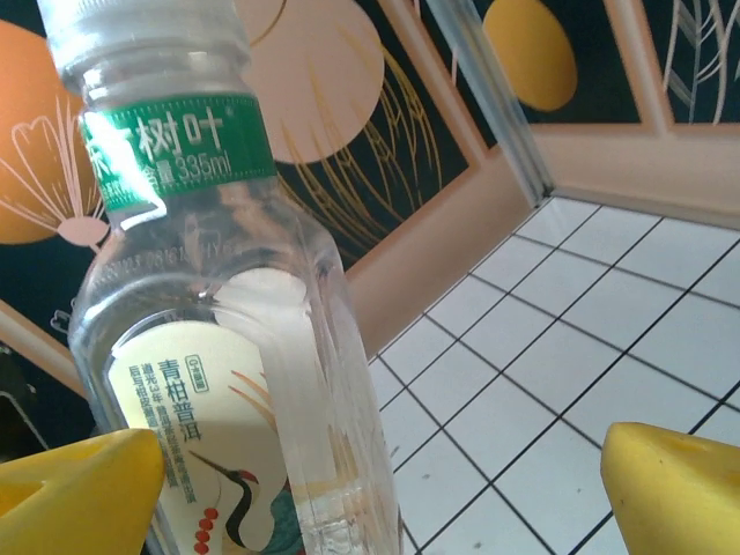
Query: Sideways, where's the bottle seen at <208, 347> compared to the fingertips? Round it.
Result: left by 3 centimeters
